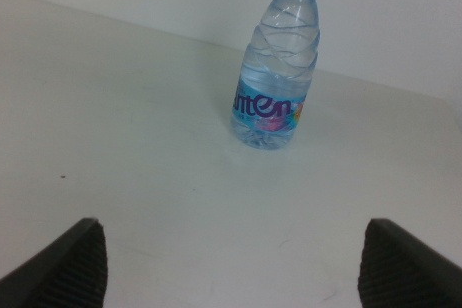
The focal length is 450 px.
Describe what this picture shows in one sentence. A clear plastic bottle with a blue, colourful label stands on a pale, plain surface, with two dark gripper fingers at the bottom corners.
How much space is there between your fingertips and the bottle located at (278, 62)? about 11.1 inches
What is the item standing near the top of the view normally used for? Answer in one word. Drinking
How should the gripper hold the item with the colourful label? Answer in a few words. Gently, without squeezing it, kept upright
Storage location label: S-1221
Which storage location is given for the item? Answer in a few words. S-1221
